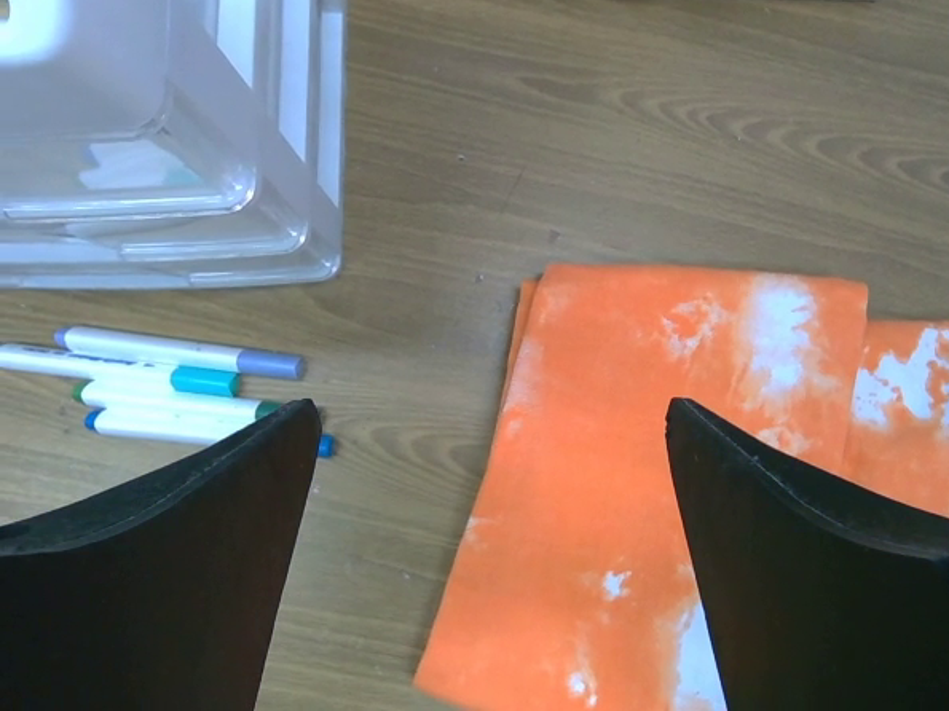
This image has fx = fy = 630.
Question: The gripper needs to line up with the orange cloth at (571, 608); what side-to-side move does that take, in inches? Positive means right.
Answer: 1.3

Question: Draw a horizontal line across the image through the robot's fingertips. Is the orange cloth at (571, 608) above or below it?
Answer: below

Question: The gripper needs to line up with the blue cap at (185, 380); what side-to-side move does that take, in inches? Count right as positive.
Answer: -6.3

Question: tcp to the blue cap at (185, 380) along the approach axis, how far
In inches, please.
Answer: 4.1

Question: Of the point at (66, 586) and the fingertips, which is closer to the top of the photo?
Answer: the fingertips

